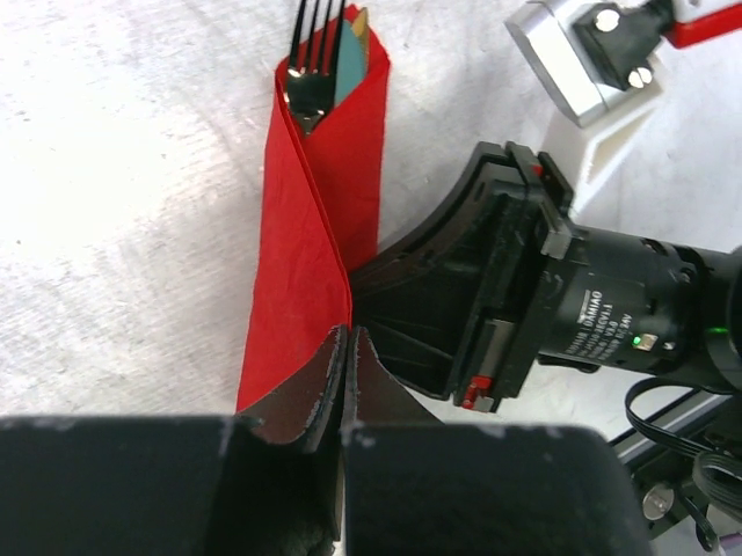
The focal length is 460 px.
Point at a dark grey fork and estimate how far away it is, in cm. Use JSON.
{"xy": [313, 78], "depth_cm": 21.8}
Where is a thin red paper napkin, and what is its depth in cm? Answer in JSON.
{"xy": [290, 300], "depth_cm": 17.6}
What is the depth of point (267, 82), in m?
0.21
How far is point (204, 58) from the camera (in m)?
0.20
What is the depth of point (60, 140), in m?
0.19
